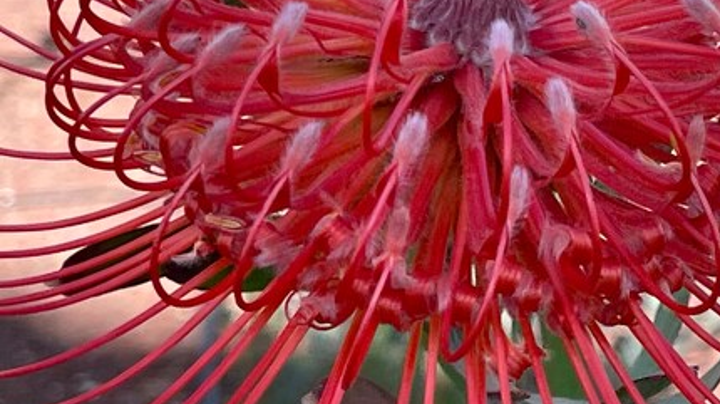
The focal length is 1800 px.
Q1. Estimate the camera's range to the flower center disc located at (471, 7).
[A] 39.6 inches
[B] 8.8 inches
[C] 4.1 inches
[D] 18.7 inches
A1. B

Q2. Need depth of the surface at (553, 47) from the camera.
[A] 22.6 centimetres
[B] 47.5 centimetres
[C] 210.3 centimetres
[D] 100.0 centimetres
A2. A

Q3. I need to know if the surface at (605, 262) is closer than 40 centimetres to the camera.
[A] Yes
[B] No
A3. A

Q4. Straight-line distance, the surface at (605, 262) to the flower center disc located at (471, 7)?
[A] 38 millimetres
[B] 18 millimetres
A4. A

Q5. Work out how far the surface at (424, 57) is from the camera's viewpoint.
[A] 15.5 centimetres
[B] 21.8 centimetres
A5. B

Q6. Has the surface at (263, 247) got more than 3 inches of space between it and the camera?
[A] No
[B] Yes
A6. B

